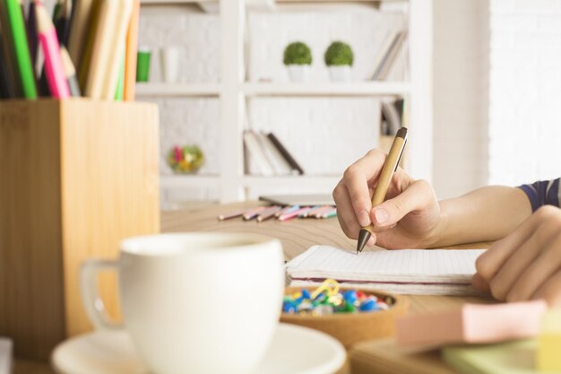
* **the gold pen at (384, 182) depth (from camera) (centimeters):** 115.7
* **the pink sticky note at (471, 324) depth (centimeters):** 66.0
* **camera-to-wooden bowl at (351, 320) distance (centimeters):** 76.2
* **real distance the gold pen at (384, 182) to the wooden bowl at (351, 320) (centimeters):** 41.2
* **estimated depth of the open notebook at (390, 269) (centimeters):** 96.3
